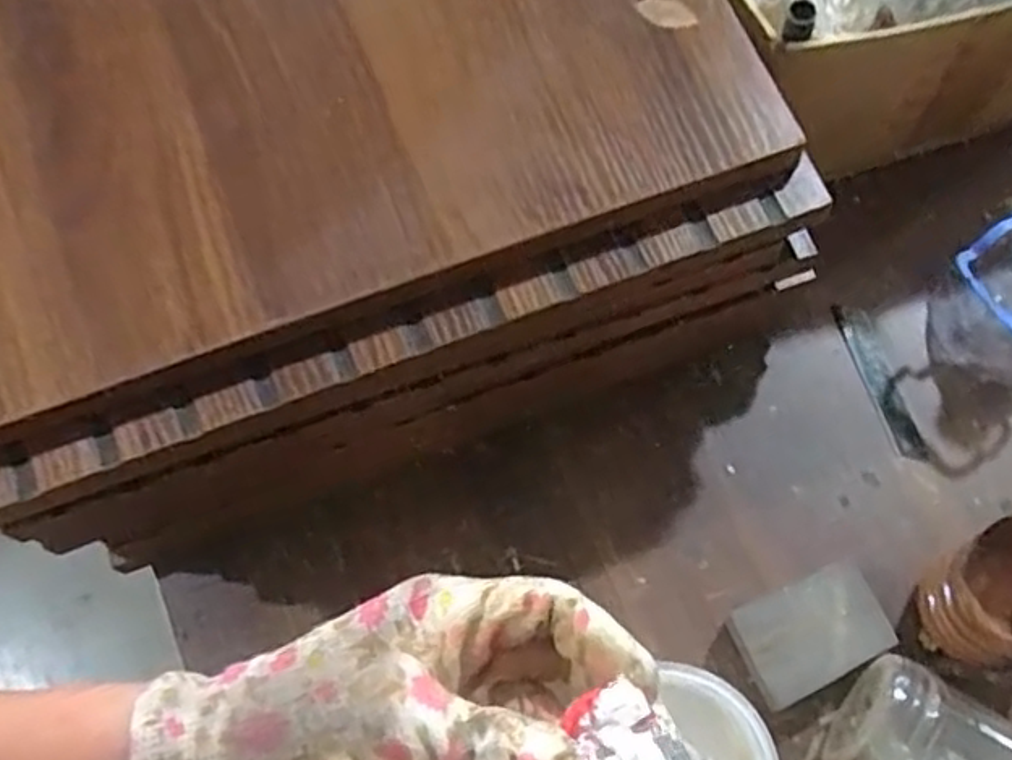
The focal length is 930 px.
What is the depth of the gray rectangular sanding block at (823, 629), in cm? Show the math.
Endpoints: (746, 668), (877, 599)
Actual span ≈ 7.5 cm
Span in the image = √((877 − 746)² + (668 − 599)²) = 148 px
Depth = focal length × actual span / span in the image = 930 × 7.5 / 148 = 47.1 cm
